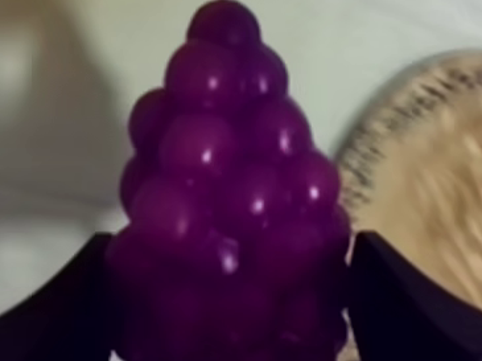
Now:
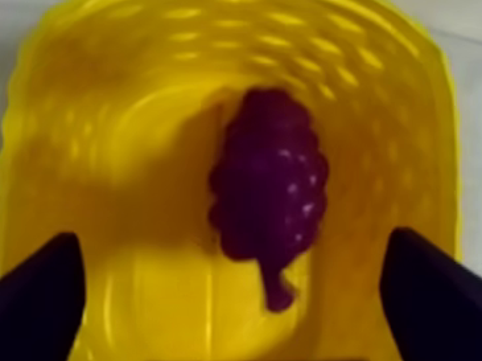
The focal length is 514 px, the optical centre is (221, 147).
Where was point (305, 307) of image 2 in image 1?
out of view
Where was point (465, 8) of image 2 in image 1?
out of view
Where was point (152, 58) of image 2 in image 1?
out of view
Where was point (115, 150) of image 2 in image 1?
out of view
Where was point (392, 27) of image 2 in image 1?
out of view
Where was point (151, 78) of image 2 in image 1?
out of view
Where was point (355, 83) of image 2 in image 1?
out of view
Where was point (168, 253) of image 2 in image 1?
out of view
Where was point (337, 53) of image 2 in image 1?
out of view
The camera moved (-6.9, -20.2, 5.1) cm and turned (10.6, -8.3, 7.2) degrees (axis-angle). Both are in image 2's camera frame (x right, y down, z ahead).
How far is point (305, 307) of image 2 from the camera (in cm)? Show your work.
In image 1: out of view, so can't triangulate
Depth: about 29.1 cm
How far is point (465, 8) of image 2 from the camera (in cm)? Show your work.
In image 1: out of view, so can't triangulate
Depth: about 31.3 cm
